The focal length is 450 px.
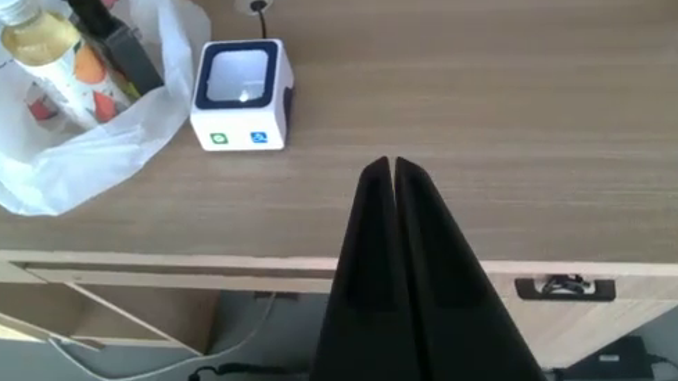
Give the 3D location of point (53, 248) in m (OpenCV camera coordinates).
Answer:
(-0.284, 0.058, 0.455)

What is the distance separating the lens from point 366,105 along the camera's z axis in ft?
1.689

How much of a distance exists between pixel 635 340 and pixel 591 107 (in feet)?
2.465

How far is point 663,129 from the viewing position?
456 mm

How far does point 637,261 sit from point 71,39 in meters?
0.571

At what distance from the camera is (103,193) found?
1.599 feet

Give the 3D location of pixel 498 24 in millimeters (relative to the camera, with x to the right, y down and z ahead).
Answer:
(203, -211, 568)

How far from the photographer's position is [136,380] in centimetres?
106.4

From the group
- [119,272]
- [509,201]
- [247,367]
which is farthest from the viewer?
[247,367]

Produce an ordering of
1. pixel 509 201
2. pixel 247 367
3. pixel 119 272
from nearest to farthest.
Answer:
pixel 509 201 < pixel 119 272 < pixel 247 367

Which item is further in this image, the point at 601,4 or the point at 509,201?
the point at 601,4

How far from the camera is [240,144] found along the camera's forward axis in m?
0.483

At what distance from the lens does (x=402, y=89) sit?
52.4cm

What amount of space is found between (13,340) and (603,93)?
1.389 metres

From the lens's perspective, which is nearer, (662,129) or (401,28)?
(662,129)

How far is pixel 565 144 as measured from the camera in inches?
18.03

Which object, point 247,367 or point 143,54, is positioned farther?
point 247,367

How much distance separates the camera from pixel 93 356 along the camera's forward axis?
1107 mm

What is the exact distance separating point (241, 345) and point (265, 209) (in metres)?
0.730

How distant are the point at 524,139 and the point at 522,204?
8.1 centimetres

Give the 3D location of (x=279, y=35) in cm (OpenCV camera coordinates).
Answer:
(-7.8, -20.5, 60.2)

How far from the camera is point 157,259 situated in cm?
44.5

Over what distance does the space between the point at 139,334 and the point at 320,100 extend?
0.773 m
